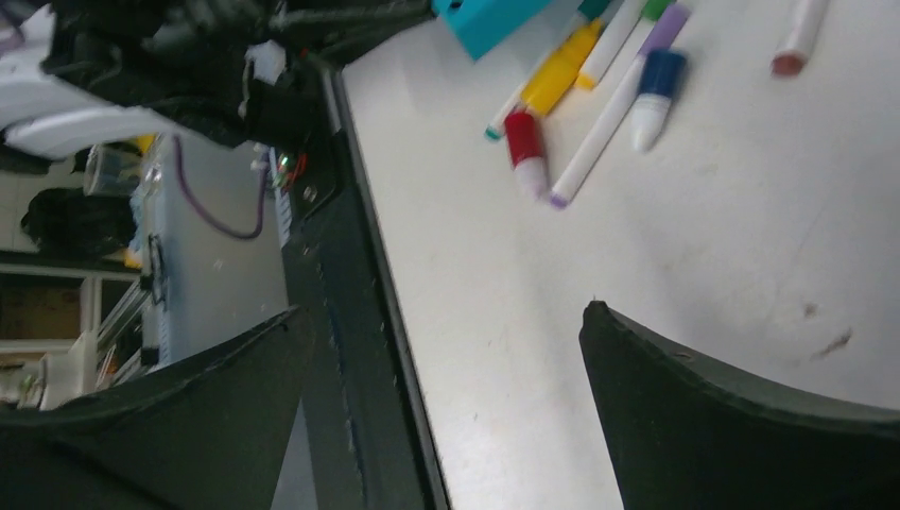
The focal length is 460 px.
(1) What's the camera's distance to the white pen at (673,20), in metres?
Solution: 0.238 meters
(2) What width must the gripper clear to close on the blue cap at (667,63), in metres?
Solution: 0.019 meters
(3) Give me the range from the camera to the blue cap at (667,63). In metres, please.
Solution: 0.227 meters
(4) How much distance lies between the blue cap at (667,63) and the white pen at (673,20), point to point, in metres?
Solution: 0.031 meters
